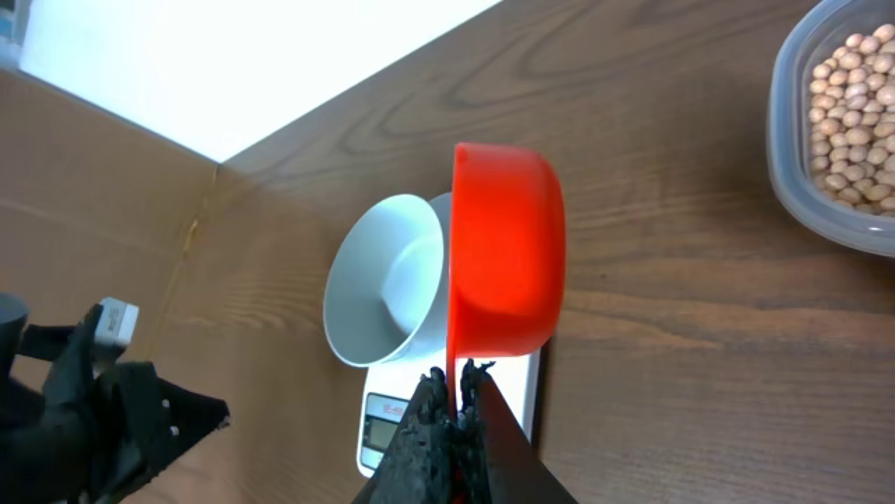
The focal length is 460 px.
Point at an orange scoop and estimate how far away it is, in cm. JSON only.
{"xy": [508, 216], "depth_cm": 9.2}
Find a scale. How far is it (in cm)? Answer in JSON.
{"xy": [393, 378], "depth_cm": 34.9}
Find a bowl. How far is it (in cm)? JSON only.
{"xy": [821, 212], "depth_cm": 15.9}
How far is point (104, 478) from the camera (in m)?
0.270
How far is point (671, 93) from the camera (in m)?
0.298
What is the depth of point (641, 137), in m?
0.301
